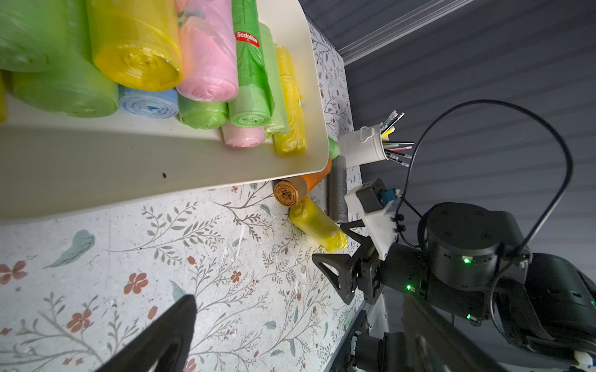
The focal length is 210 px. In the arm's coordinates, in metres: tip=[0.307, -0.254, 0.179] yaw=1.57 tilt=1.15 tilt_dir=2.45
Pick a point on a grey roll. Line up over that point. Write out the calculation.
Grey roll: at (337, 189)
Going straight down, the gripper lands at: (148, 282)
Gap right in the image ≈ 0.329 m
Gap up in the image ≈ 0.155 m
Image right, in the arm's axes = (cos(yaw), sin(yaw)) = (cos(1.57), sin(1.57)) = (0.001, 1.000)
Image up, in the arm's axes = (-sin(yaw), cos(yaw)) = (-1.000, 0.001)
Move = gap right * image right + gap up * image up = 0.329 * (0.001, 1.000) + 0.155 * (-1.000, 0.001) = (-0.155, 0.329) m
Goal = tip + move = (0.307, -0.254) + (-0.155, 0.329) = (0.152, 0.075) m
Length of the move = sqrt((-0.155)^2 + 0.329^2) = 0.364 m
Lined up before the move (within 0.02 m)? 0.364 >= 0.02, so no
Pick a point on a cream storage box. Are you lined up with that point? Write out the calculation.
Cream storage box: at (129, 161)
Going straight down, the gripper lands at: (148, 282)
Gap right in the image ≈ -0.035 m
Gap up in the image ≈ 0.094 m
Image right, in the arm's axes = (cos(yaw), sin(yaw)) = (cos(1.57), sin(1.57)) = (0.001, 1.000)
Image up, in the arm's axes = (-sin(yaw), cos(yaw)) = (-1.000, 0.001)
Move = gap right * image right + gap up * image up = -0.035 * (0.001, 1.000) + 0.094 * (-1.000, 0.001) = (-0.094, -0.035) m
Goal = tip + move = (0.307, -0.254) + (-0.094, -0.035) = (0.213, -0.289) m
Length of the move = sqrt((-0.094)^2 + (-0.035)^2) = 0.100 m
Lined up (within 0.02 m)? 0.100 >= 0.02, so no
